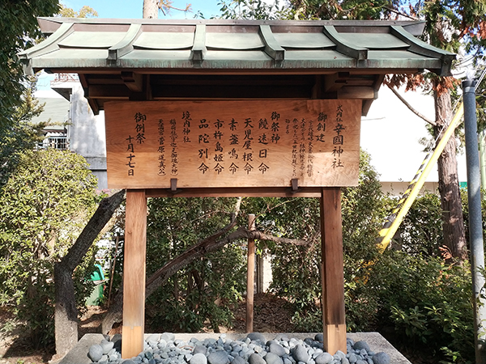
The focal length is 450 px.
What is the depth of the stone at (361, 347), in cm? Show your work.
Edges: (353, 346), (370, 350)
True size ≈ 12.2 cm
Size in pixels = √((370 - 353)² + (350 - 346)²) = 17 px
Depth = focal length · true size / size in pixels = 450 · 12.2 / 17 = 322.9 cm
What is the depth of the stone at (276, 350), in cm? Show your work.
Edges: (269, 346), (285, 353)
True size ≈ 12.2 cm
Size in pixels = √((285 - 269)² + (353 - 346)²) = 17 px
Depth = focal length · true size / size in pixels = 450 · 12.2 / 17 = 322.9 cm
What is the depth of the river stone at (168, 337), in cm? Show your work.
Edges: (160, 337), (175, 337)
True size ≈ 11.2 cm
Size in pixels = 175 - 160 = 15 px
Depth = focal length · true size / size in pixels = 450 · 11.2 / 15 = 336.0 cm
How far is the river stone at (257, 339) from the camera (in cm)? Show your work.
Edges: (247, 334), (265, 340)
True size ≈ 14.2 cm
Size in pixels = √((265 - 247)² + (340 - 334)²) = 19 px
Depth = focal length · true size / size in pixels = 450 · 14.2 / 19 = 336.3 cm
